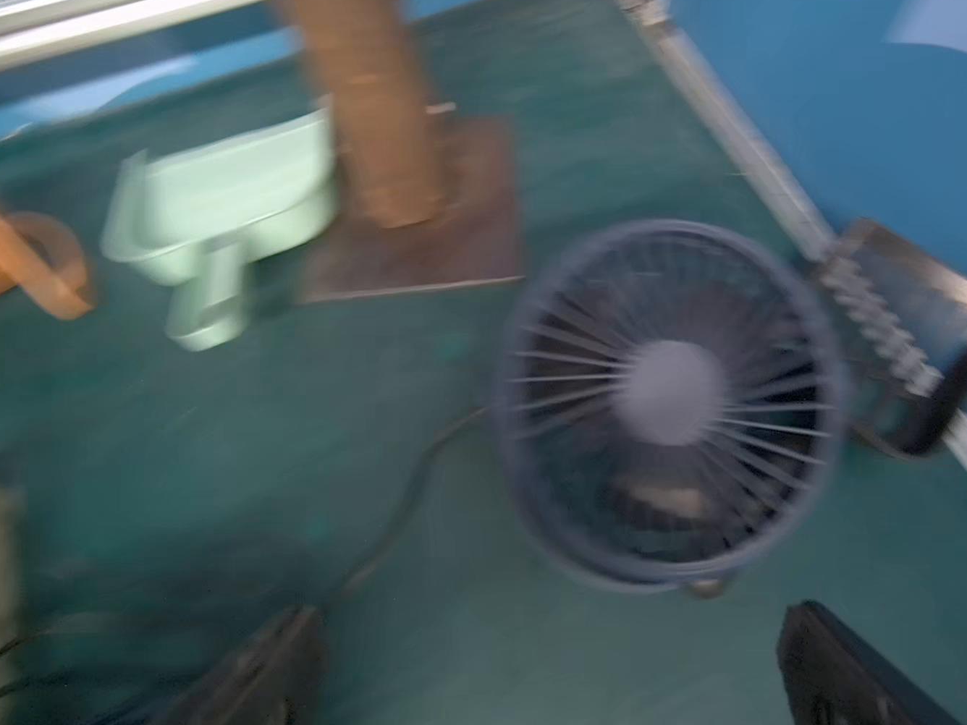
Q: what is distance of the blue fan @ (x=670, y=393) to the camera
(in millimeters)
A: About 189 millimeters
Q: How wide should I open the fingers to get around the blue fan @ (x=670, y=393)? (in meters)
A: About 0.137 meters
